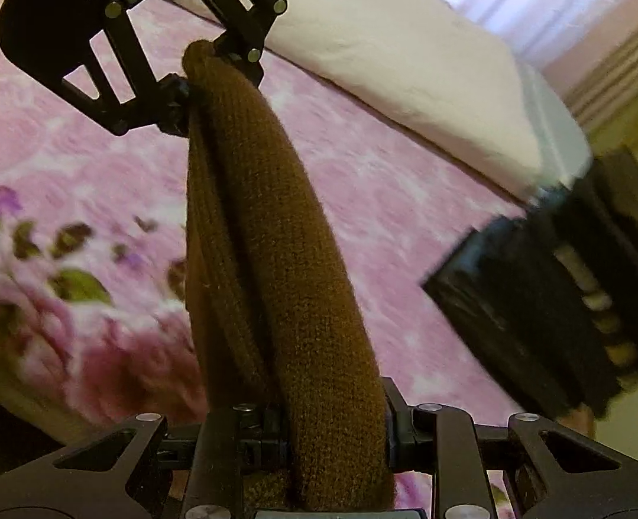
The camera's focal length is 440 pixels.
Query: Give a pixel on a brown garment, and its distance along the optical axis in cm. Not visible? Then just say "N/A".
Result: [279, 257], 11.5 cm
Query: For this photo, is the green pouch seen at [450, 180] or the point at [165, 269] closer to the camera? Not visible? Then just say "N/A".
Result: N/A
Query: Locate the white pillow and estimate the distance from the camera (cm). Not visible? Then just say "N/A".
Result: [410, 68], 95.7 cm
